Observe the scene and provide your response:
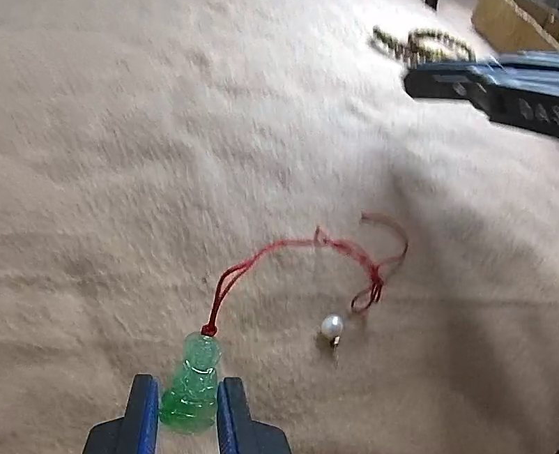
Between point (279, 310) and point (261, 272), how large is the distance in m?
0.018

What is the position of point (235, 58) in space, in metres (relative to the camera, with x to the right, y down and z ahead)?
(-0.023, -0.106, 0.256)

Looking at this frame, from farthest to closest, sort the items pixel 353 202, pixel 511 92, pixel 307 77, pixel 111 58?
pixel 307 77
pixel 111 58
pixel 353 202
pixel 511 92

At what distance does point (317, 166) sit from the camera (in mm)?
215

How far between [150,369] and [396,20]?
0.374 m

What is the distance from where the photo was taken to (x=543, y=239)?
0.777ft

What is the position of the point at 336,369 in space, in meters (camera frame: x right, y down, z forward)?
(0.023, 0.053, 0.157)

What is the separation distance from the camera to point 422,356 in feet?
0.555

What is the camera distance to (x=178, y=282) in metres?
0.160

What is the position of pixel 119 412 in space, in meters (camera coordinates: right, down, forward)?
(-0.052, 0.062, 0.127)

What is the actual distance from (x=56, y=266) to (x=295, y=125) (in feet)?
0.467

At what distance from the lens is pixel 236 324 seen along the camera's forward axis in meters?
0.157

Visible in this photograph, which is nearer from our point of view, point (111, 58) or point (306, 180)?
point (306, 180)

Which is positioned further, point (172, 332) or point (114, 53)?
point (114, 53)

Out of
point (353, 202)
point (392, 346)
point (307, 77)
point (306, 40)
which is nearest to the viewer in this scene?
point (392, 346)

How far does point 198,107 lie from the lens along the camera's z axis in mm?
220

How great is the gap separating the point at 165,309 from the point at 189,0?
0.839ft

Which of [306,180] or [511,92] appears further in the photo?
[306,180]

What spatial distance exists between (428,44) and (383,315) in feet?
0.939

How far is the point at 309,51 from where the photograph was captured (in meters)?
0.283

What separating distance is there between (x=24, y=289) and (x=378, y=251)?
15.2 cm

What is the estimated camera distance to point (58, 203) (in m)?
0.166

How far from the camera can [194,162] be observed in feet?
0.645
